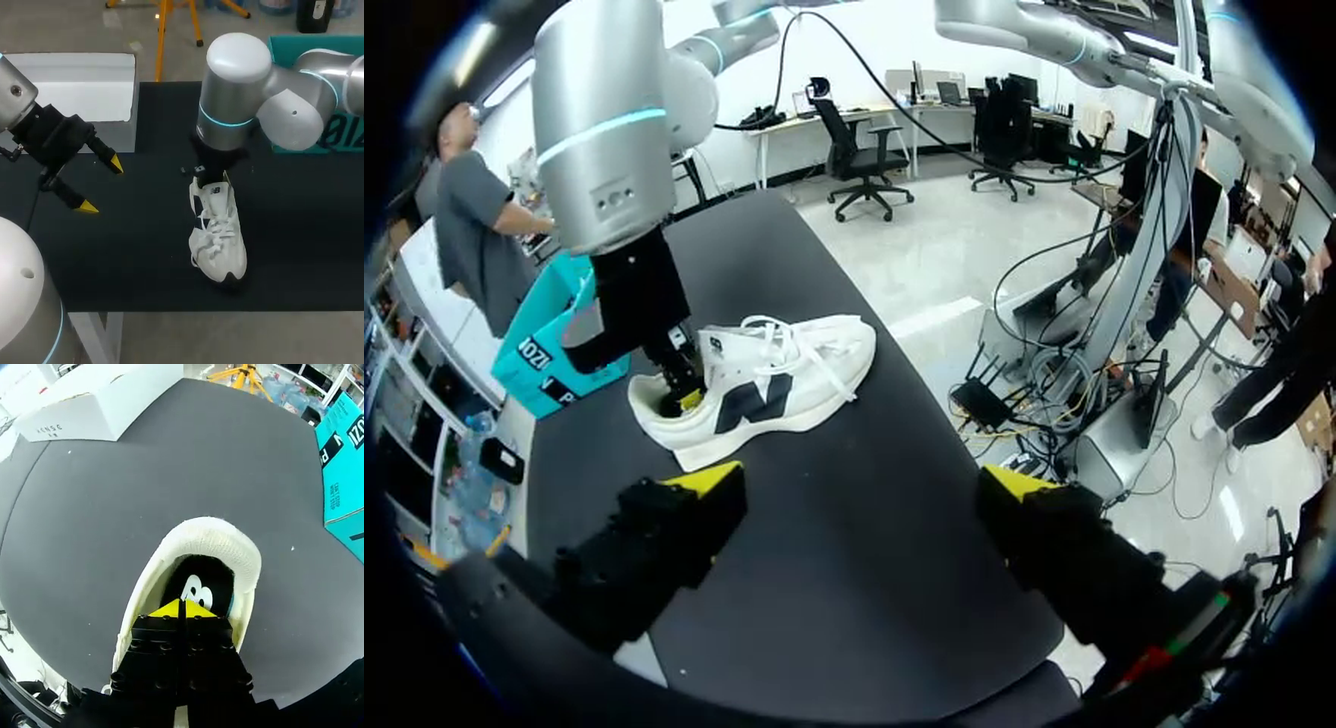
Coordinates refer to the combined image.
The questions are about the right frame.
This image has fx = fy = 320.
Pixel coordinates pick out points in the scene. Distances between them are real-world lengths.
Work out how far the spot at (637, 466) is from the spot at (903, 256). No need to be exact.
71 inches.

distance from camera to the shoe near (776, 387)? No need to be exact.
12 inches.

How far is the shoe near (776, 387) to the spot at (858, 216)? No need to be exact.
88 inches.

